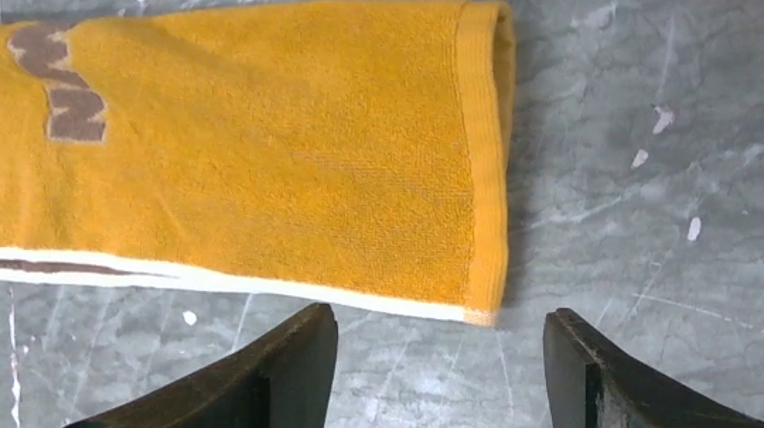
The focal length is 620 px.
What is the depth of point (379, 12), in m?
0.236
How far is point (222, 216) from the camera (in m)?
0.269
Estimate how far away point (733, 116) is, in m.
0.211
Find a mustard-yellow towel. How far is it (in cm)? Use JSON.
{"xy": [245, 149], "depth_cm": 26.6}
